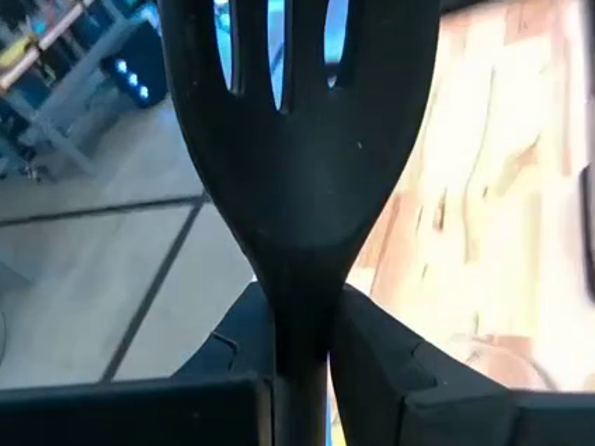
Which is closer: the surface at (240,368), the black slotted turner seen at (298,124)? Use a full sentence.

Of the two, the surface at (240,368) and the black slotted turner seen at (298,124), the one nearest the camera is the surface at (240,368).

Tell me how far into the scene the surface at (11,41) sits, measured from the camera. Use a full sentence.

The range from the camera to the surface at (11,41) is 333.1 centimeters.

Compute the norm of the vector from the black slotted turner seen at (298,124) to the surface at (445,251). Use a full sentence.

The distance of the black slotted turner seen at (298,124) from the surface at (445,251) is about 34.1 centimeters.

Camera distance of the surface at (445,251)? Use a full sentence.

The surface at (445,251) has a depth from the camera of 40.0 centimeters.

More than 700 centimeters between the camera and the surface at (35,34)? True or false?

false

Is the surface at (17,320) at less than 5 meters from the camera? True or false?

true

